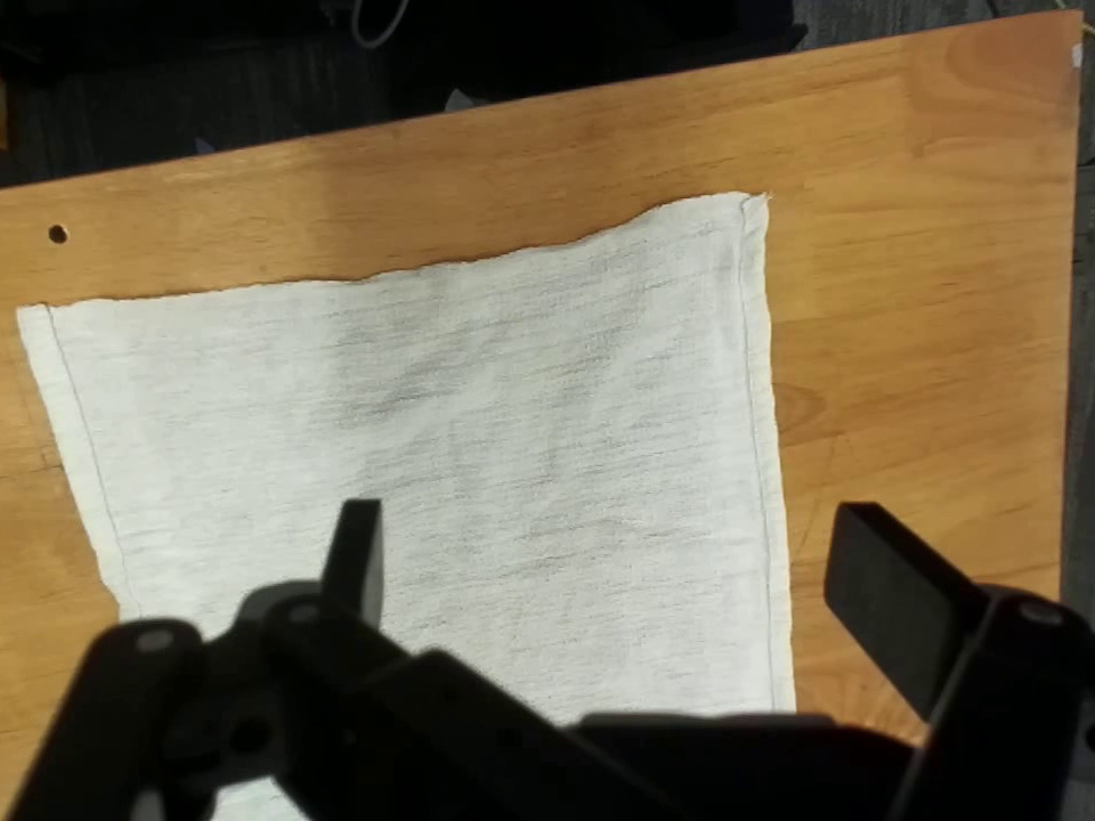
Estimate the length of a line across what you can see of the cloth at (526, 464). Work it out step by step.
Physical size ≈ 40.2 cm
Edge pixels: (73, 492), (777, 450)
Size in pixels = √((777 - 73)² + (492 - 450)²) = 705 px
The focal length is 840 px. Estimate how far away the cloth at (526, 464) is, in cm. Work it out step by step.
Depth = focal length × physical size / size in pixels = 840 × 40.2 / 705 = 47.9 cm
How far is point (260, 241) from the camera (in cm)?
43.1
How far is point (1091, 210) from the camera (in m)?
1.503
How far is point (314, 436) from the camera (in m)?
0.460
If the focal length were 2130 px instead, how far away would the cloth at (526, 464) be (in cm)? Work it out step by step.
Depth = focal length × physical size / size in pixels = 2130 × 40.2 / 705 = 121.5 cm
